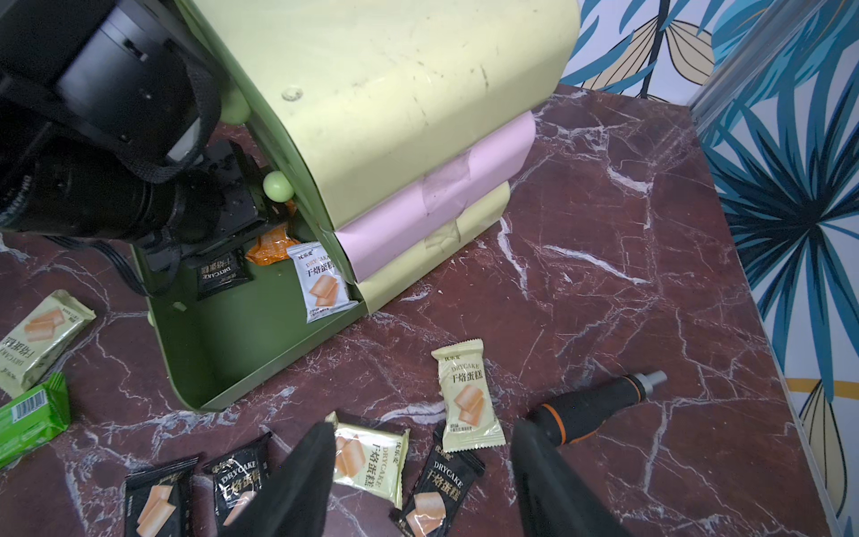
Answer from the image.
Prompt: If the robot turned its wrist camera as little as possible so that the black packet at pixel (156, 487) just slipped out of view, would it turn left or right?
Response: right

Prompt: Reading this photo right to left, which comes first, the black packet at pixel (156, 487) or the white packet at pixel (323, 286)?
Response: the white packet

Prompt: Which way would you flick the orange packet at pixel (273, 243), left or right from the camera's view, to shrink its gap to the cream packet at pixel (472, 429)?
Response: right

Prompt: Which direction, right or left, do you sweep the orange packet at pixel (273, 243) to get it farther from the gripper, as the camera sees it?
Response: left

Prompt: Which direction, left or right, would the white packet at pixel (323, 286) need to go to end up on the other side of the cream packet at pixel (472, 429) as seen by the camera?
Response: right

